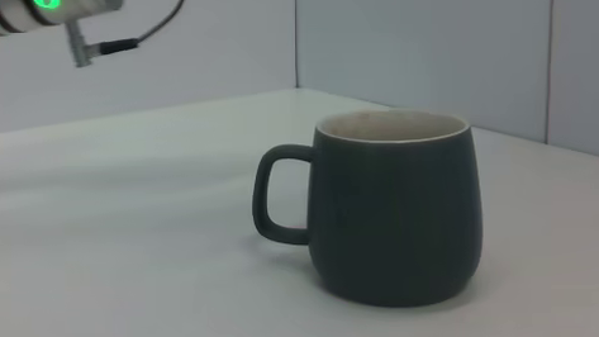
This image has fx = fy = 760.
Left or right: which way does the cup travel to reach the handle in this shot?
left
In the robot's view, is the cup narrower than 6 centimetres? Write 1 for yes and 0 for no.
0
